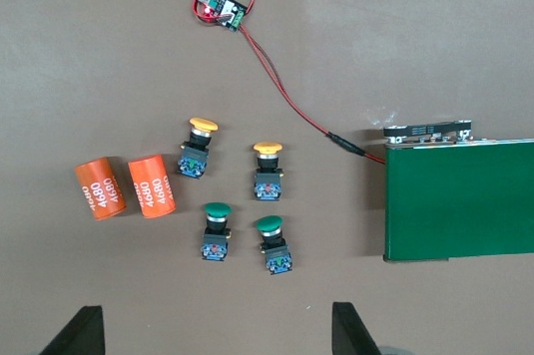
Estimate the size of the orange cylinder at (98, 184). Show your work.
Physical span ≈ 7.9 cm
Edge pixels: (89, 162), (111, 215)
Span in the image = sqrt((111 - 89)^2 + (215 - 162)^2) = 57 px
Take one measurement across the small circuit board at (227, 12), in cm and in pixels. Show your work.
Physical span ≈ 4.8 cm
Edge pixels: (208, 2), (240, 19)
Span in the image = sqrt((240 - 208)^2 + (19 - 2)^2) = 36 px
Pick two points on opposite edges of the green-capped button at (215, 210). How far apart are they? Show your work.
Physical span ≈ 3.5 cm
Edge pixels: (206, 210), (231, 210)
Span in the image = 231 - 206 = 25 px
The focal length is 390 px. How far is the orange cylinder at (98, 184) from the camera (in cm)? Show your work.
Depth = focal length * physical span / span in the image = 390 * 7.9 / 57 = 54.1 cm
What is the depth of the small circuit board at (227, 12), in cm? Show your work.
Depth = focal length * physical span / span in the image = 390 * 4.8 / 36 = 52.0 cm
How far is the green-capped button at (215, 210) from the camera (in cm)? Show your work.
Depth = focal length * physical span / span in the image = 390 * 3.5 / 25 = 54.6 cm
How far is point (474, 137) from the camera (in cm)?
54.2
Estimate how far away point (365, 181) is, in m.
0.556
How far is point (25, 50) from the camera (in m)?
0.527
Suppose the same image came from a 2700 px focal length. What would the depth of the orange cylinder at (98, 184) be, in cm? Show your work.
Depth = focal length * physical span / span in the image = 2700 * 7.9 / 57 = 374.2 cm
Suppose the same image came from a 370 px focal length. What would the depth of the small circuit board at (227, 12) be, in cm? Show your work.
Depth = focal length * physical span / span in the image = 370 * 4.8 / 36 = 49.3 cm
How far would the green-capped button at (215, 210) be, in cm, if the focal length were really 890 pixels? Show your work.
Depth = focal length * physical span / span in the image = 890 * 3.5 / 25 = 124.6 cm
